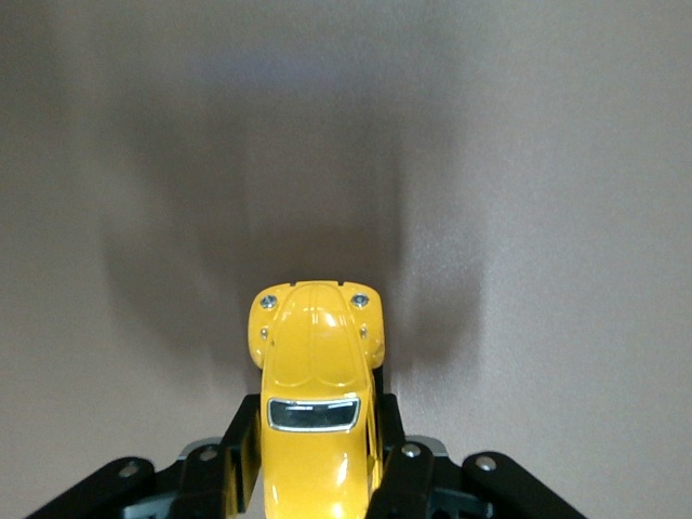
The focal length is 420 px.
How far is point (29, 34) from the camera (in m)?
0.141
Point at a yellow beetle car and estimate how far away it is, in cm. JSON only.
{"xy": [316, 332], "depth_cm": 12.6}
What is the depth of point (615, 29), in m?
0.130
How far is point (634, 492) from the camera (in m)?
0.159
